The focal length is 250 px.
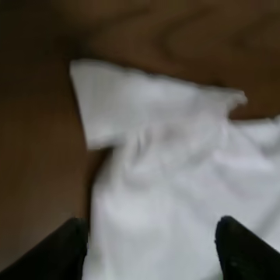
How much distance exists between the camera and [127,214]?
0.755ft

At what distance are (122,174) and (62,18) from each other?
0.478 feet

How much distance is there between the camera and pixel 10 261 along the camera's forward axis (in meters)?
0.19

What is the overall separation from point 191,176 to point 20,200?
158 millimetres

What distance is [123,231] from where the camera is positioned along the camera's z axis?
227mm

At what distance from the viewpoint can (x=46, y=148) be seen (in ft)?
0.68

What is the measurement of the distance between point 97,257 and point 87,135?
0.10 m

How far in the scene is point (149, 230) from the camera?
237 mm

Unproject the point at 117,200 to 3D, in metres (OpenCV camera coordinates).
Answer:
(-0.020, 0.054, 0.228)

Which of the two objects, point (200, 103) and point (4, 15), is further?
point (200, 103)

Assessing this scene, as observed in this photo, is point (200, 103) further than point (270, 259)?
Yes

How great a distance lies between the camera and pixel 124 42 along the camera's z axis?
0.24 m

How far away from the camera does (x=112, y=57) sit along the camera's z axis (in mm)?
234

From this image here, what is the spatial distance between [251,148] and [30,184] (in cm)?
23.8

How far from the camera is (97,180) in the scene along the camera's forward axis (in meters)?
0.22

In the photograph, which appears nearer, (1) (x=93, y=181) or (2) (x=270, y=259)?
(2) (x=270, y=259)

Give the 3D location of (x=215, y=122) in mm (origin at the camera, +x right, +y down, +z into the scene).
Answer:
(84, -19, 275)
